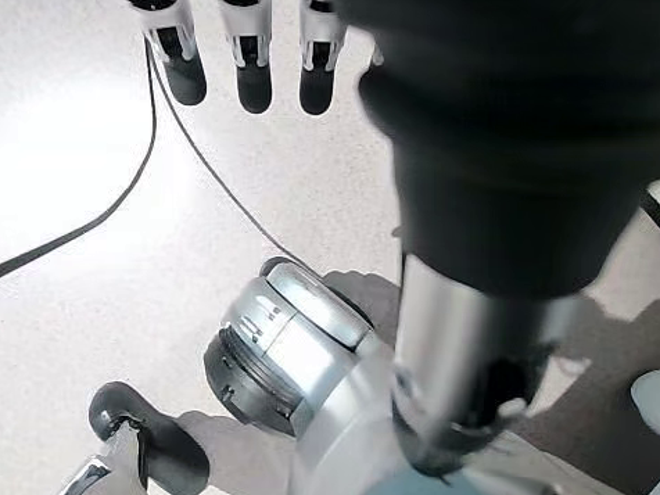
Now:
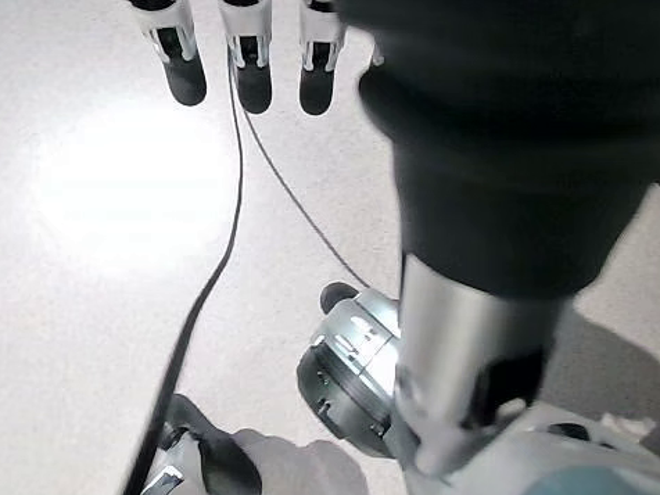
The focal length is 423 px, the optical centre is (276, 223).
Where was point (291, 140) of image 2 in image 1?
[223, 114]
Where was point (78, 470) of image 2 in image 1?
[14, 472]
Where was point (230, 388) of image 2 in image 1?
[172, 373]
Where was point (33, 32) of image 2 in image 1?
out of view
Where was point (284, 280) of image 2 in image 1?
[222, 259]
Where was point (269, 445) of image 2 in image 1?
[216, 426]
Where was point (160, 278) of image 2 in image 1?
[88, 265]
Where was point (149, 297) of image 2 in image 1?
[77, 286]
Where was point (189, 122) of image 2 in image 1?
[108, 97]
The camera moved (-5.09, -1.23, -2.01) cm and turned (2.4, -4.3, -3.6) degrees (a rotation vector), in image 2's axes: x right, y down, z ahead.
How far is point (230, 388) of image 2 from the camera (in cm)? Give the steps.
In image 1: (172, 373)
Lens distortion: small
Corrected for the turn = (172, 373) rotated by (-2.4, 4.3, 3.6) degrees = (194, 385)
Shift in x = 194 - 230 = -36 px
Pixels from centre = 194 - 276 = -82 px
Depth = (focal length × move right - pixels from centre × move ahead) / shift = (423 × (-5.09) - (-82) × (-2.01)) / (-36) = (-2153.07 - 164.82) / (-36) = -2317.89 / (-36) = 64.4 cm
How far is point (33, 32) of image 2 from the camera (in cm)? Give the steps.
In image 1: out of view, so can't triangulate
Depth ≈ 72.2 cm
